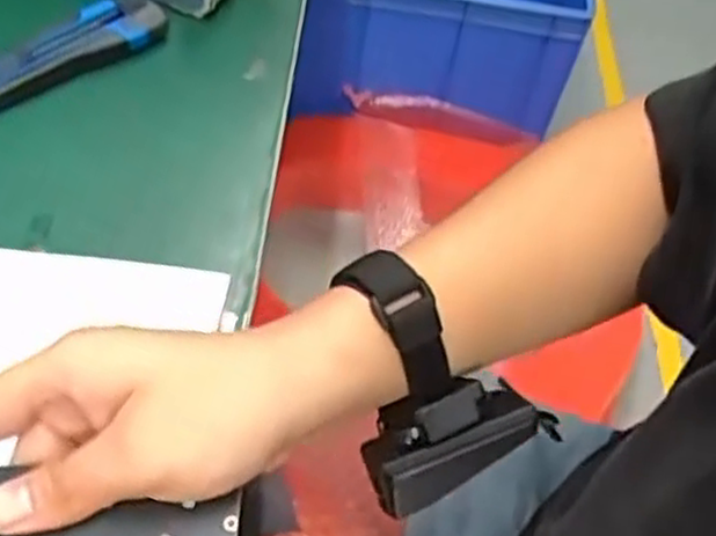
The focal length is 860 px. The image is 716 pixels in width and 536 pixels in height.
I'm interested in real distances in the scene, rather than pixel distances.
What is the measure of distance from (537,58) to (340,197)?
0.381 metres

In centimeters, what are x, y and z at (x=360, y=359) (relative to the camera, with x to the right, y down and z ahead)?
(0.1, 3.4, 32.8)

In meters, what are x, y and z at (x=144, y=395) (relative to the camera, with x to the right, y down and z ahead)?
(-0.071, 0.042, 0.296)

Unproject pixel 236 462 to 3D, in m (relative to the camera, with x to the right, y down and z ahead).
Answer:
(-0.041, 0.066, 0.302)

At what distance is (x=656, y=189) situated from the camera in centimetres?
36.5

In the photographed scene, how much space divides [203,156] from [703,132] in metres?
0.280

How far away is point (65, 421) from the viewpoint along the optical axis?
31.3 centimetres

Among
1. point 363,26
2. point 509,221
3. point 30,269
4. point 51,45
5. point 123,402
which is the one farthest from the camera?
point 363,26

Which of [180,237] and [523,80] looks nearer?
[180,237]

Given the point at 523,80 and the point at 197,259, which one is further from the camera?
the point at 523,80

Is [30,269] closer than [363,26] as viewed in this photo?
Yes

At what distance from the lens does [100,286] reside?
44.5 cm

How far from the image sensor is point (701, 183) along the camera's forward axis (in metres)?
0.347

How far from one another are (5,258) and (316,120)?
2.974 ft

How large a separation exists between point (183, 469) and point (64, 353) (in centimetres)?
6.1

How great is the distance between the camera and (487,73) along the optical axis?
1.353 meters

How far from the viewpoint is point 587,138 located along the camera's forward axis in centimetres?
39.0

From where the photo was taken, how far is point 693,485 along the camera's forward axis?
26.3 centimetres

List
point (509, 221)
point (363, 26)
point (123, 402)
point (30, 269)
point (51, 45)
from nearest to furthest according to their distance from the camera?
1. point (123, 402)
2. point (509, 221)
3. point (30, 269)
4. point (51, 45)
5. point (363, 26)

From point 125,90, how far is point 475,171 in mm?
946

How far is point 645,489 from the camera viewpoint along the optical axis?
28.7cm

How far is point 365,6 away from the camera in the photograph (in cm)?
125.7

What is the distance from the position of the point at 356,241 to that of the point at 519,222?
1.126 m
